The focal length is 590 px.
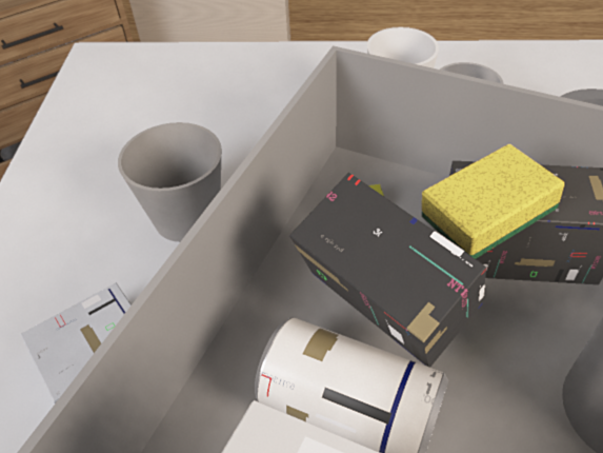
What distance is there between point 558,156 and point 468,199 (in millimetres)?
151

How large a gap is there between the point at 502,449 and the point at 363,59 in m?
0.35

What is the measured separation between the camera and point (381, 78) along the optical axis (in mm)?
548

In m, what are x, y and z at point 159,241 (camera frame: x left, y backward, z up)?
(0.133, -0.558, -0.014)

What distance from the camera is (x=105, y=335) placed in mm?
458

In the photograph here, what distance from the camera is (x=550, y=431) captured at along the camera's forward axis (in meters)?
0.42

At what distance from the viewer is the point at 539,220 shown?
17.71 inches

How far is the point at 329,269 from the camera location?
1.272 feet

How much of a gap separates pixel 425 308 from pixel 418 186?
9.97 inches

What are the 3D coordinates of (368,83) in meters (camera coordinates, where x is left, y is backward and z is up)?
(-0.064, -0.558, 0.136)

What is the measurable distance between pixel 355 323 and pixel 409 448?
0.440 ft

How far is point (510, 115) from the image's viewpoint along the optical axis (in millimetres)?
515

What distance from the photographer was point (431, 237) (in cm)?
37.5

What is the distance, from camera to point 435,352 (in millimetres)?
392

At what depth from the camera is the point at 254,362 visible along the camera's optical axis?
46.6cm

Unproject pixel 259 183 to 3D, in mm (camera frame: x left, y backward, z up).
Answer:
(34, -475, 34)
